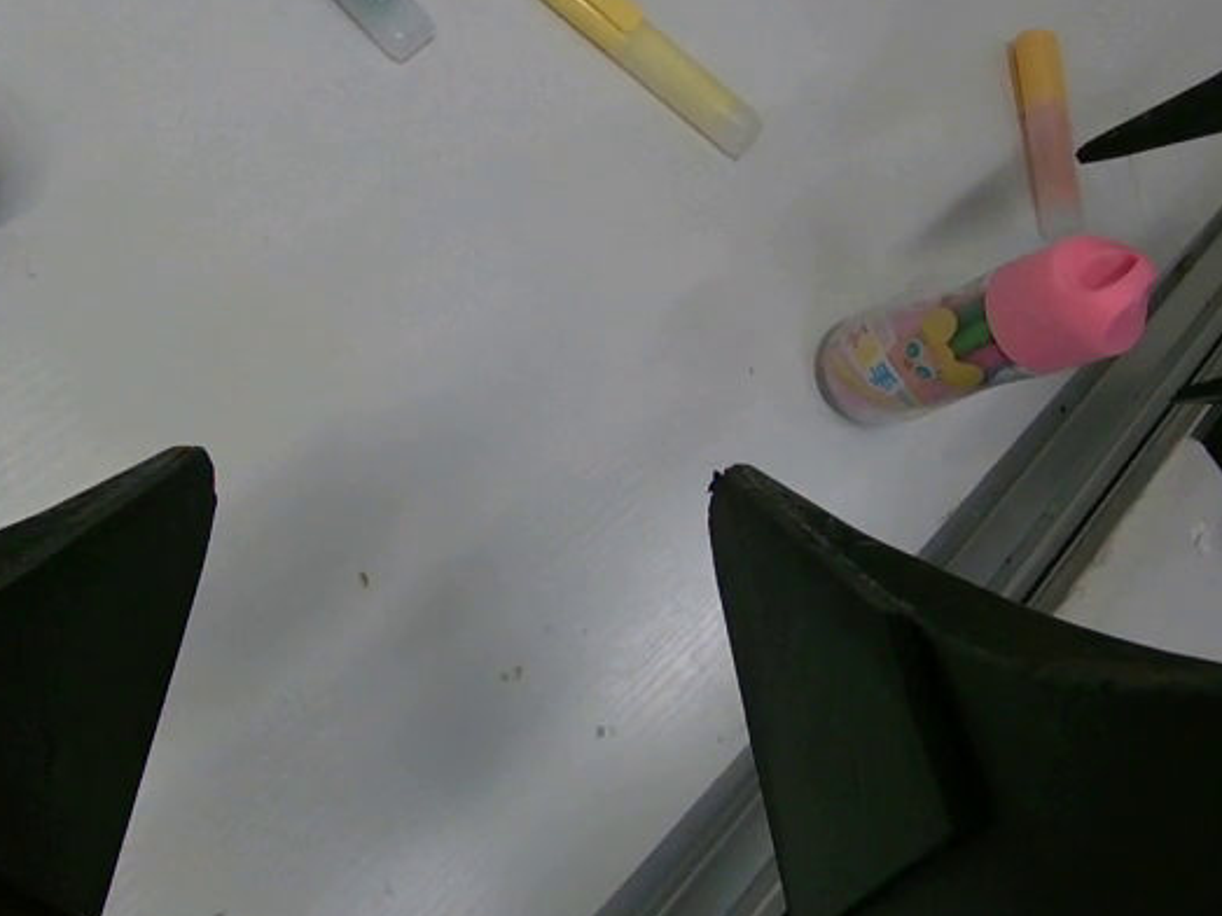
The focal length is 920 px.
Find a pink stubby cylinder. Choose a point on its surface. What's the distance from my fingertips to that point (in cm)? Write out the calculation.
Where the fingertips would meet: at (455, 478), depth: about 14.9 cm
Pink stubby cylinder: at (1057, 309), depth: about 29.6 cm
Ahead = object depth - fingertip depth = 29.6 - 14.9 = 14.7 cm
Right of the fingertips: about 19.0 cm
Down from the fingertips: about -3.8 cm
Distance = sqrt(ahead^2 + right^2 + down^2) = sqrt(14.7^2 + 19.0^2 + (-3.8)^2) = 24.3 cm
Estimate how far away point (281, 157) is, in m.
0.34
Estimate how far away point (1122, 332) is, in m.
0.29
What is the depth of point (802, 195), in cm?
42.7
